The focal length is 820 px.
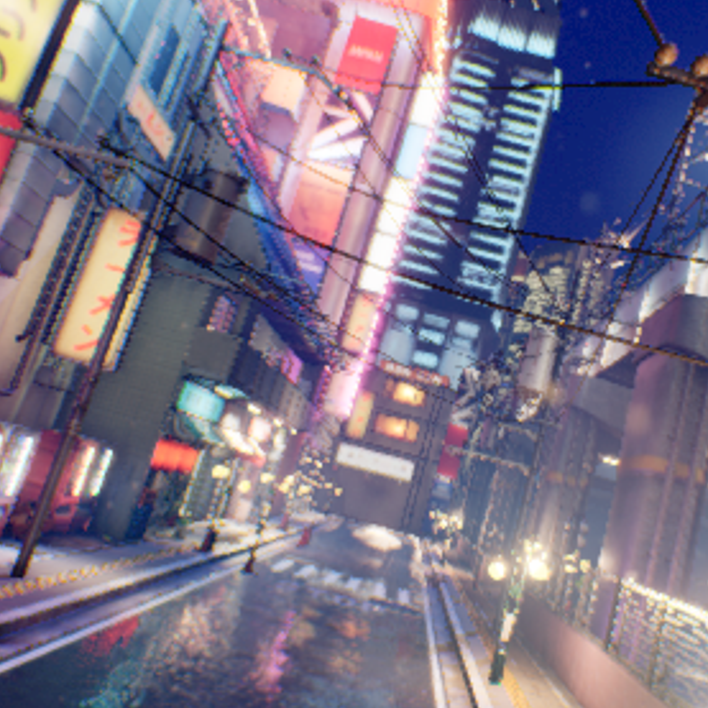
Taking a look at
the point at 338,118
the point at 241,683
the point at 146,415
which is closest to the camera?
the point at 241,683

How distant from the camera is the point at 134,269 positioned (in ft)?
47.6

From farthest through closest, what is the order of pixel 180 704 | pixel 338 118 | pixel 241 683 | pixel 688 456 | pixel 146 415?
pixel 338 118 → pixel 146 415 → pixel 688 456 → pixel 241 683 → pixel 180 704

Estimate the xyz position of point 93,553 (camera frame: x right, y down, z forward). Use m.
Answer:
(-5.05, 3.92, 17.78)

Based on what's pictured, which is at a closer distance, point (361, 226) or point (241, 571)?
point (241, 571)

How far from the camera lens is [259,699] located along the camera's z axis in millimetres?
11002

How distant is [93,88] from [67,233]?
3.05m

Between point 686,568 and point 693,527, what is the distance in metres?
1.02

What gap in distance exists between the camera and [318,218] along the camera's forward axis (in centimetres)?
4349

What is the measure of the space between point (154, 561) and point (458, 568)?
74.5 feet

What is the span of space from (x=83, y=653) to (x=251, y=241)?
1274cm

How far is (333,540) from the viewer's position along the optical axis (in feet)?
129

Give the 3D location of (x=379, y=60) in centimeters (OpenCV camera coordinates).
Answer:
(163, -1646, 4477)

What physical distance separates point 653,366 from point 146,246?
13314 mm

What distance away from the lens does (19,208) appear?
1475cm

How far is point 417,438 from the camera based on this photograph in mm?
67291

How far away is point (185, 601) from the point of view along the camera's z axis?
1620 cm

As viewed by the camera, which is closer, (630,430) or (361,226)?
(630,430)

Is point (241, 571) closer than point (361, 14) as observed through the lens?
Yes

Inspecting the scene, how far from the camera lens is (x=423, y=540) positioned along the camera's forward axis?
59659 mm

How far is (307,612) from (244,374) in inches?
280

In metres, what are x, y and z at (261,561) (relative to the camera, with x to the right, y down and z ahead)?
(-2.47, 5.95, 25.10)

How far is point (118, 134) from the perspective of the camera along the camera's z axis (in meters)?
17.8
